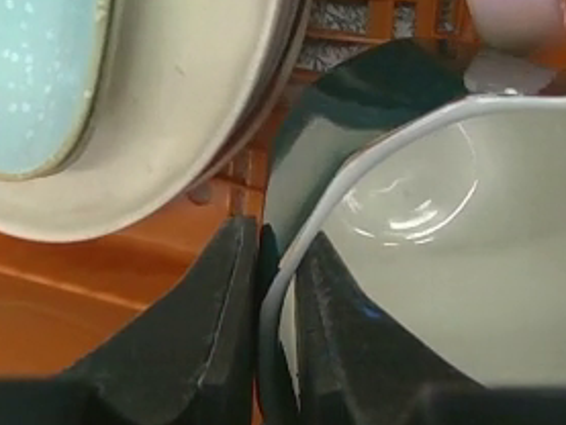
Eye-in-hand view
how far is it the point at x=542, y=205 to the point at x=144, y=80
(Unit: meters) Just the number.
0.116
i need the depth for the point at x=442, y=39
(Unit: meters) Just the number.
0.282
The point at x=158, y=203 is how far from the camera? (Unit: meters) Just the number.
0.231
